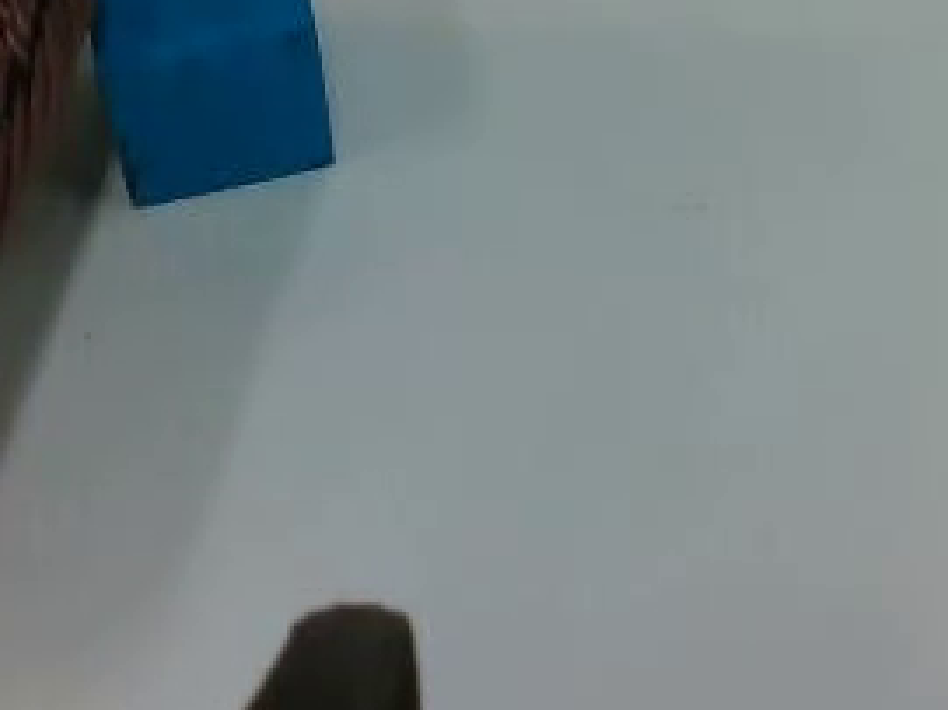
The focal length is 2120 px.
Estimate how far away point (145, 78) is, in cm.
46.7
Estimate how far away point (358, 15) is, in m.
0.536
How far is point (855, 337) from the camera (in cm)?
46.9
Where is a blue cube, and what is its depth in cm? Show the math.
Position in the image: (211, 43)
Edges: (94, 66), (317, 23)
Apparent size = √((317 − 94)² + (66 − 23)²) = 227 px
Real size ≈ 4.9 cm
Depth = focal length × real size / apparent size = 2120 × 4.9 / 227 = 45.8 cm
